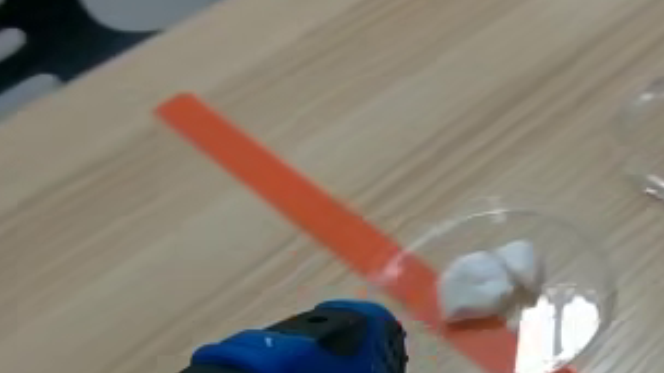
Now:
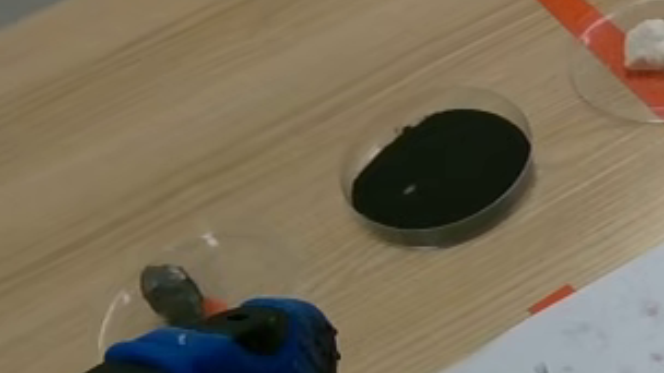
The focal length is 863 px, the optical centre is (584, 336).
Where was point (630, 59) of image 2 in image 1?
[448, 310]
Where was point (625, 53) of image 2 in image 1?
[441, 301]
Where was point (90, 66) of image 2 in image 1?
out of view
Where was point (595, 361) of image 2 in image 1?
out of view
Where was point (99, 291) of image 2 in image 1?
out of view
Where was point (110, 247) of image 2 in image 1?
out of view
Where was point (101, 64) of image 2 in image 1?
out of view
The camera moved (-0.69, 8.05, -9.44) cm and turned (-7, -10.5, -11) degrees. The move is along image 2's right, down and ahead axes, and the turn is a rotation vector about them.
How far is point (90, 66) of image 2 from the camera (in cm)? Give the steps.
In image 1: out of view, so can't triangulate
Depth by eye ≈ 47.8 cm
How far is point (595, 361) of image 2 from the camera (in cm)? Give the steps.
In image 1: out of view, so can't triangulate
Depth by eye ≈ 32.6 cm
